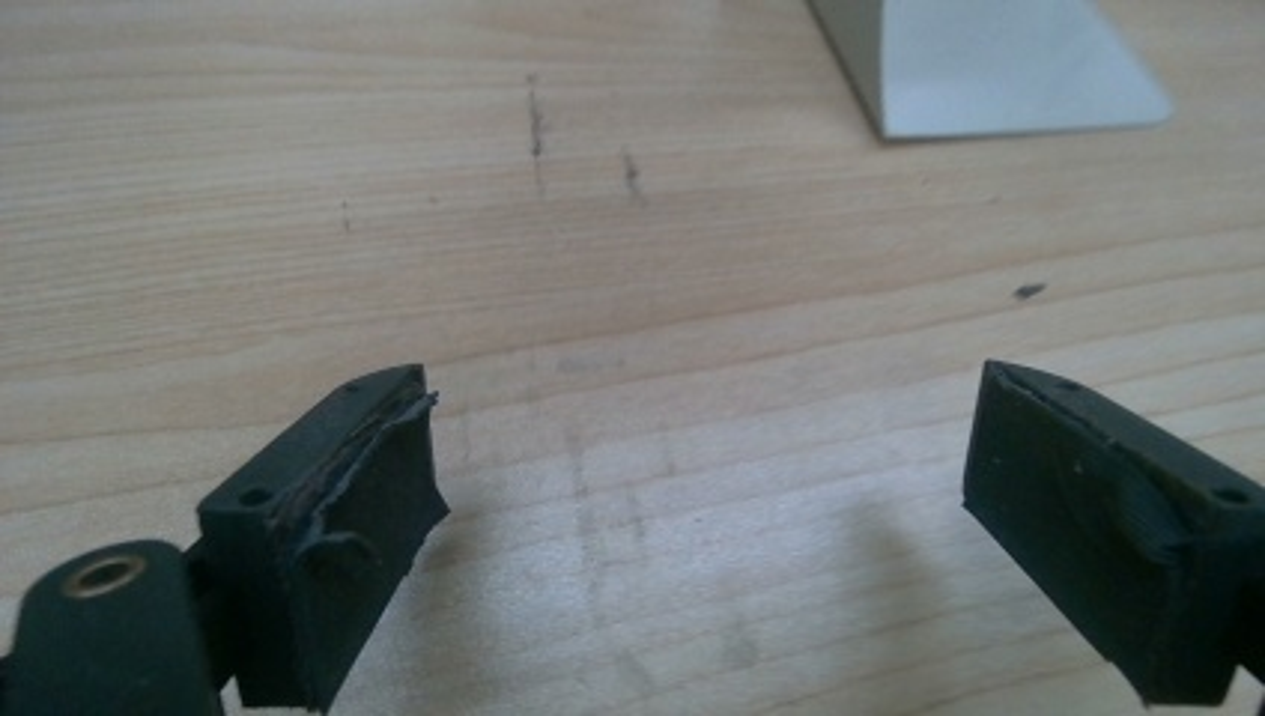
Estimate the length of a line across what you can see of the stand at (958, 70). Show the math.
Physical size ≈ 8.7 cm
Edges: (842, 70), (1147, 70)
Apparent size = 1147 − 842 = 305 px
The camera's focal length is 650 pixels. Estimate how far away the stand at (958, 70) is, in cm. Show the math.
Depth = focal length × physical size / apparent size = 650 × 8.7 / 305 = 18.5 cm
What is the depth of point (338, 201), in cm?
14.7
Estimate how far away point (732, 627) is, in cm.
10.6
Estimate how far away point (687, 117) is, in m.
0.165
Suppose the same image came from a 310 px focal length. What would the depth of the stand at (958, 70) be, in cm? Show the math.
Depth = focal length × physical size / apparent size = 310 × 8.7 / 305 = 8.8 cm
